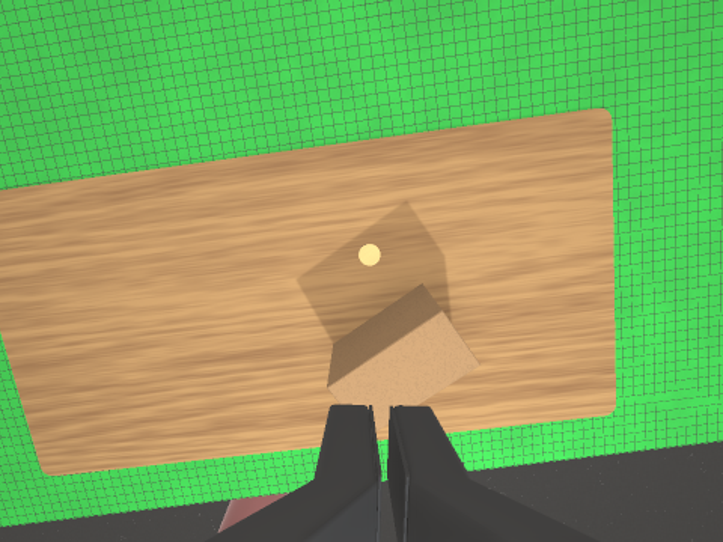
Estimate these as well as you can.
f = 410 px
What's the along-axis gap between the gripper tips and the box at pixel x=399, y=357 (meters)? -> 0.201
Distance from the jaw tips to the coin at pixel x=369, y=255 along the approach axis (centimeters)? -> 29.3
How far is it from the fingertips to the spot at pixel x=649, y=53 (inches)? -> 17.0
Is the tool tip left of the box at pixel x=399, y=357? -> Yep.
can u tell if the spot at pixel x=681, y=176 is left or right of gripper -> right
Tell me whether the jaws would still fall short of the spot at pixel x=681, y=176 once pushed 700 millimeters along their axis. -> Nope.
